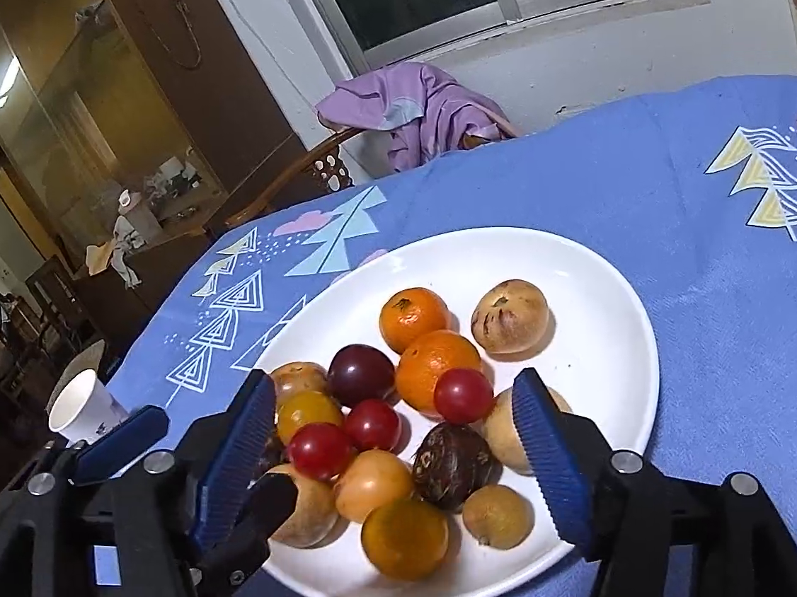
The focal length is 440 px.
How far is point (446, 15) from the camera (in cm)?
120.9
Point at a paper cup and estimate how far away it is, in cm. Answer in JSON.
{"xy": [83, 412], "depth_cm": 28.4}
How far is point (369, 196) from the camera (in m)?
0.506
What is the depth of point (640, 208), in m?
0.291
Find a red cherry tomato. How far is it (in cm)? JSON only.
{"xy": [465, 400], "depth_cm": 18.5}
